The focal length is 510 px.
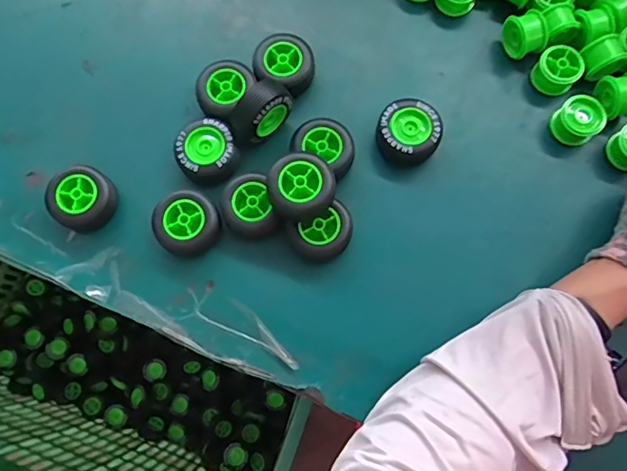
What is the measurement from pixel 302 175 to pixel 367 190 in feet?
0.214

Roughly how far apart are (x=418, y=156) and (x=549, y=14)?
0.497 feet

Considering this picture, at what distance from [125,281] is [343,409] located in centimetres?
19.1

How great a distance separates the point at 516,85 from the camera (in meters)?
0.416

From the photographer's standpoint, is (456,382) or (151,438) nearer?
(456,382)

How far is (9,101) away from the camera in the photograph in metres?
0.424

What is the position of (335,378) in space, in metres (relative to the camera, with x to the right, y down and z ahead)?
(0.016, 0.105, 0.374)

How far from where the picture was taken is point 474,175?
0.407 metres

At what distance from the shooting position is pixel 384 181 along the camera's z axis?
406 mm

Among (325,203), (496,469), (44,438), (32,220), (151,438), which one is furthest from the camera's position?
(151,438)

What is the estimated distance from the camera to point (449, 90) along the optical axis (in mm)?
415

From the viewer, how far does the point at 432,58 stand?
0.428 m

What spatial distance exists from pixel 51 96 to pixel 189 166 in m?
0.143

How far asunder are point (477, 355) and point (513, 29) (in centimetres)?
25.7

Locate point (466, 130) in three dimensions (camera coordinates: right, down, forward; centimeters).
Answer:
(12.2, -8.4, 40.8)

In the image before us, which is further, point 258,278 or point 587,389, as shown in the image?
point 258,278

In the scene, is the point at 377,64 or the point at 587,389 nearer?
the point at 587,389

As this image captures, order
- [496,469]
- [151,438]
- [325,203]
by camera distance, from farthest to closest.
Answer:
[151,438] > [325,203] > [496,469]

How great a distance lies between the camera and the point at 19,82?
0.425 meters

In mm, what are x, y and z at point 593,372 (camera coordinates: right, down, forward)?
(173, 84, 316)

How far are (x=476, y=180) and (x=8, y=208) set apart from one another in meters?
0.374

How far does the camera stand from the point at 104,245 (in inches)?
15.73

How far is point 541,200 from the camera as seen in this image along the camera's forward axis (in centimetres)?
40.3
